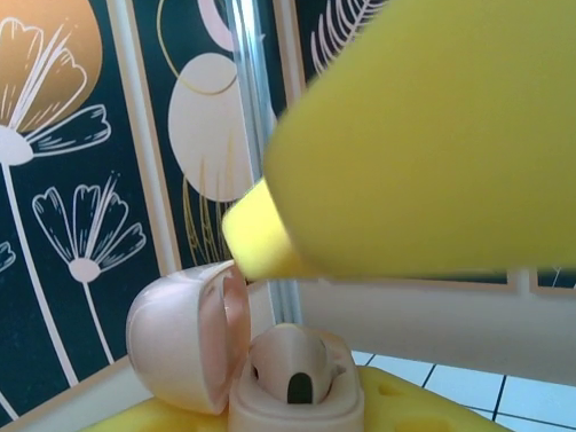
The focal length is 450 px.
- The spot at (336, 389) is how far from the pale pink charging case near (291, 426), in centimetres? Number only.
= 0.9
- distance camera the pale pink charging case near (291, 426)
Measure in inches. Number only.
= 2.4
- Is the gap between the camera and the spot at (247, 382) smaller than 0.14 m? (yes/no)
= Yes
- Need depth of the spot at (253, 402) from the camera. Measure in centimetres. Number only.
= 6.4
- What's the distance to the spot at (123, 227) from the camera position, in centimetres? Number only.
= 61.8
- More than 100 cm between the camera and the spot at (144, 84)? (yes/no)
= No
